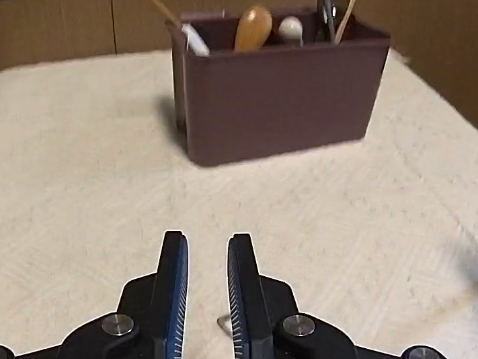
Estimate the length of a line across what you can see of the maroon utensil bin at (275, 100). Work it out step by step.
Real span ~ 12.9 cm
Edge pixels: (277, 11), (289, 151)
Apparent span = sqrt((289 - 277)**2 + (151 - 11)**2) = 141 px
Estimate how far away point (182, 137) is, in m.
0.382
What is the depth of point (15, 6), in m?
0.472
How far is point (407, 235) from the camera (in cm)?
28.1
